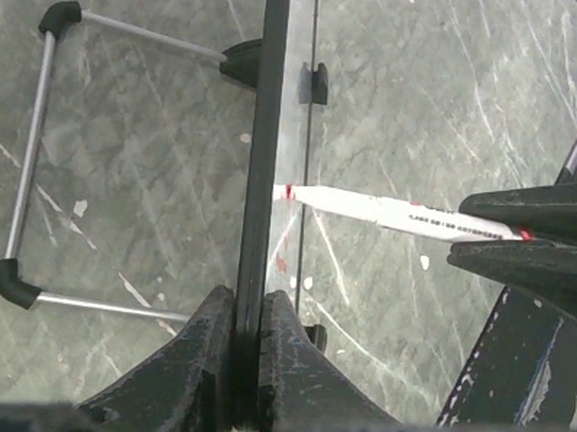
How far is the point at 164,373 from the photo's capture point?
0.093 m

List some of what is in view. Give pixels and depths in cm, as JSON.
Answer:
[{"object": "marker", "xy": [389, 214], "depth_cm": 19.9}]

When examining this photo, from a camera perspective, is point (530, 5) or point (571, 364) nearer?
point (571, 364)

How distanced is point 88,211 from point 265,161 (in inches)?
7.68

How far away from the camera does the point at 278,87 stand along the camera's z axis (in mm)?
142

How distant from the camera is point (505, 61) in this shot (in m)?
0.572

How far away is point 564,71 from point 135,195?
49.5cm

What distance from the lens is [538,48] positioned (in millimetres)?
614

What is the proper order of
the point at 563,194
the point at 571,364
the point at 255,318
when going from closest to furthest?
the point at 255,318 < the point at 563,194 < the point at 571,364

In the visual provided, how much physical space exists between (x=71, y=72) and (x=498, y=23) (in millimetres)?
415

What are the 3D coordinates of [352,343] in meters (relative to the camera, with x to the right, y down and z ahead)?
(0.039, 0.079, 0.386)

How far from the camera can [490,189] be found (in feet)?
1.677

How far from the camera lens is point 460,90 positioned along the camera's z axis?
0.518 m

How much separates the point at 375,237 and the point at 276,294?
0.943 ft

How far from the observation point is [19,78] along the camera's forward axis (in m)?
0.303

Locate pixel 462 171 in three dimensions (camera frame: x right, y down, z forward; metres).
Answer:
(0.136, -0.035, 0.494)

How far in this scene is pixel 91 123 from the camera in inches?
12.57

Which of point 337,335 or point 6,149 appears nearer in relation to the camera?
point 6,149
